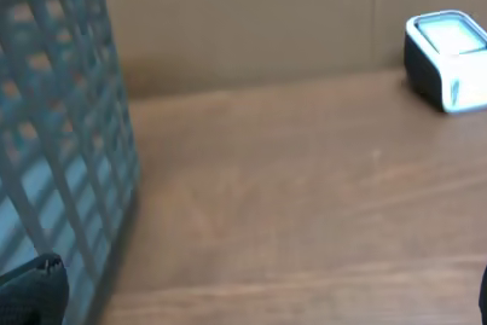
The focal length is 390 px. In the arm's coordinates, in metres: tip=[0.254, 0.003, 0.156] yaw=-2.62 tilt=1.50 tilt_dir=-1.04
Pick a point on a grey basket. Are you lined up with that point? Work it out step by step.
Grey basket: at (9, 166)
Going straight down, the gripper lands: below the image
Error right in the image: about -0.118 m
Error up in the image: about 0.079 m
Image right, in the arm's axes = (cos(yaw), sin(yaw)) = (cos(-2.62), sin(-2.62)) = (-0.867, -0.498)
Image up, in the arm's axes = (-sin(yaw), cos(yaw)) = (0.498, -0.867)
Move = error right * image right + error up * image up = -0.118 * (-0.867, -0.498) + 0.079 * (0.498, -0.867) = (0.142, -0.010) m
New position = tip + move = (0.254, 0.003) + (0.142, -0.010) = (0.396, -0.007) m
Distance to move = sqrt(0.142^2 + (-0.010)^2) = 0.142 m
Lined up (within 0.02 m)? 0.142 >= 0.02, so no
